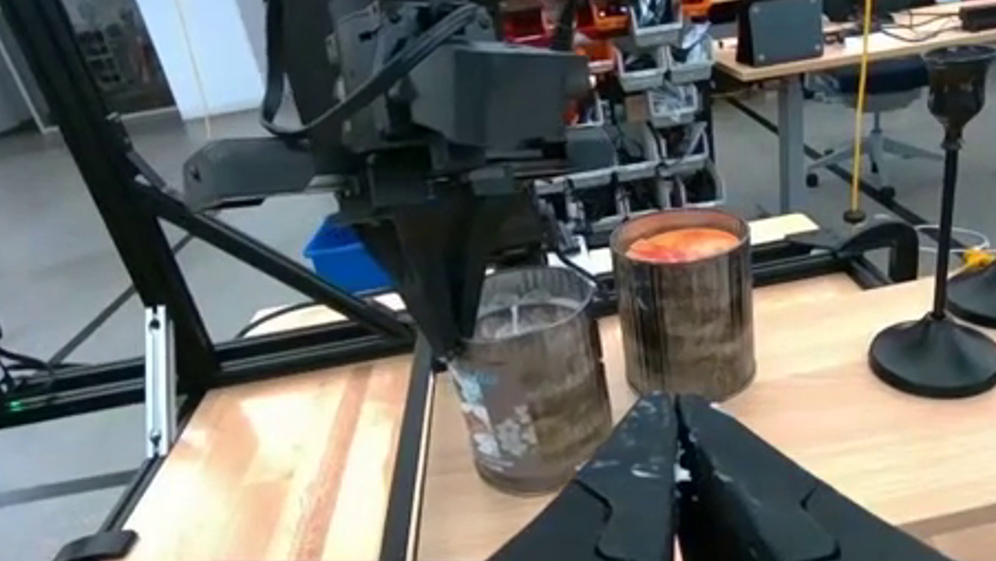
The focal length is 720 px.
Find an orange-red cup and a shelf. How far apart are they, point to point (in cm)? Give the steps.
Orange-red cup: pixel (685, 303), depth ≈ 37.0 cm
Shelf: pixel (992, 438), depth ≈ 34.1 cm
Difference across the image ≈ 15.7 cm
Depth difference = 37.0 − 34.1 = 2.9 cm
Straight-line distance = √(difference across the image² + depth difference²) = √(15.7² + 2.9²) = 16.0 cm
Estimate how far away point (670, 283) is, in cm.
36.6
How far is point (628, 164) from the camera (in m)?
2.450
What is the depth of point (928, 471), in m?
0.328
